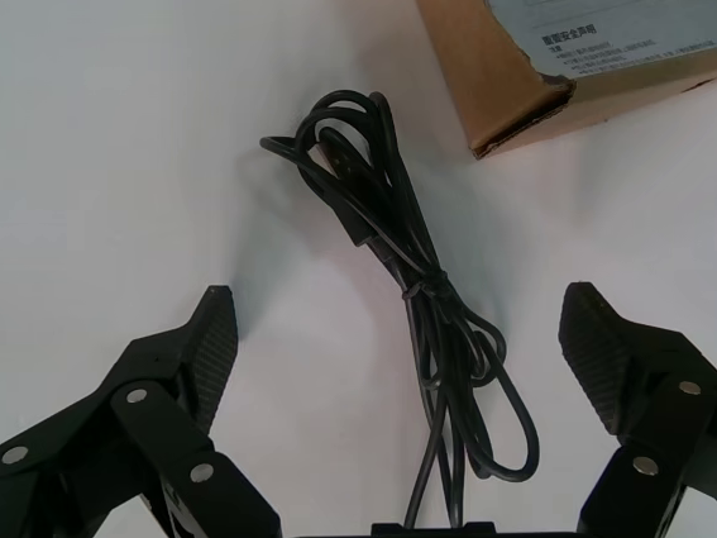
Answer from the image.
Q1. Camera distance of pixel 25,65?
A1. 166 mm

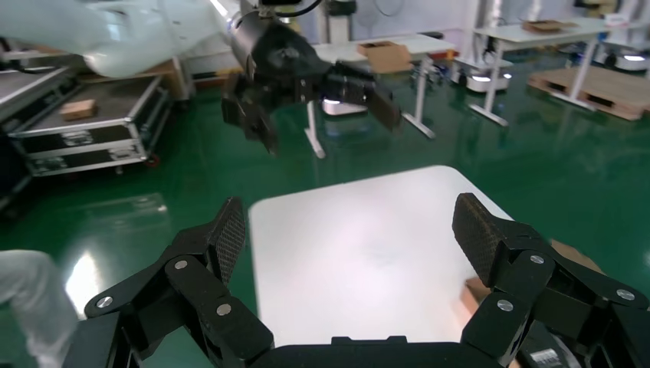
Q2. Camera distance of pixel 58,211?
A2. 2074 mm

